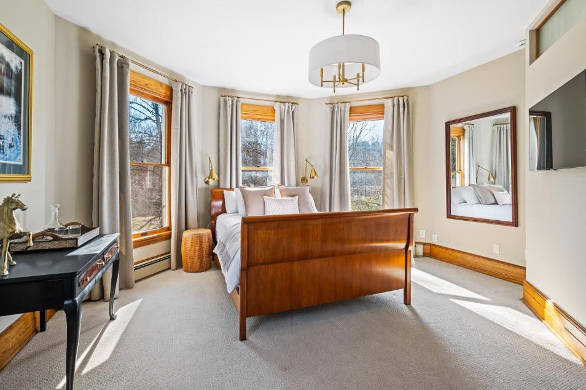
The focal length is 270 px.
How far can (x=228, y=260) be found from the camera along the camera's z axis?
2.44m

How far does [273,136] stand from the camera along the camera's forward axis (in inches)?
185

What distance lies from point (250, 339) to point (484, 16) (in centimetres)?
339

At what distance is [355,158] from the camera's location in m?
4.76

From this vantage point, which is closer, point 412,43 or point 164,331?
point 164,331

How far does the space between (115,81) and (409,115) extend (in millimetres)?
3929

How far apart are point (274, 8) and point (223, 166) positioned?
2.36 metres

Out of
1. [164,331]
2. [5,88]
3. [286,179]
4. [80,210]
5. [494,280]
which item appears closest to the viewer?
[5,88]

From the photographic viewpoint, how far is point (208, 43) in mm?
2943

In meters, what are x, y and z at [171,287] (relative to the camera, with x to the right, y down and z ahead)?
(-1.35, 1.02, 3.02)

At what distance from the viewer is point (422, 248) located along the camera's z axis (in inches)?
169

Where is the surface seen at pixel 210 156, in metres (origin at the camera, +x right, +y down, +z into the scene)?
(-1.28, -0.59, 4.21)

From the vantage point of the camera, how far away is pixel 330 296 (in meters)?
2.30

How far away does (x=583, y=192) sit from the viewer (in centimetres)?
188

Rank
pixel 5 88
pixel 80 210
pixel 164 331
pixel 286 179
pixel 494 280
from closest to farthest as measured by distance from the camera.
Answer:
pixel 5 88 → pixel 164 331 → pixel 80 210 → pixel 494 280 → pixel 286 179

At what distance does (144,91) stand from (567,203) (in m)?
4.22

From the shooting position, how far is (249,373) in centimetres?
165

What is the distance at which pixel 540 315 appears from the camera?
2358mm

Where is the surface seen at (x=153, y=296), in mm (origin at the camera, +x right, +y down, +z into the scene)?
(-1416, 1027, 2772)

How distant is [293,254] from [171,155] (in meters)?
2.36

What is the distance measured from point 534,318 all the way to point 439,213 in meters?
1.96

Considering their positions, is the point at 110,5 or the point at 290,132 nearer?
the point at 110,5

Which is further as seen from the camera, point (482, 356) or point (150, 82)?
point (150, 82)
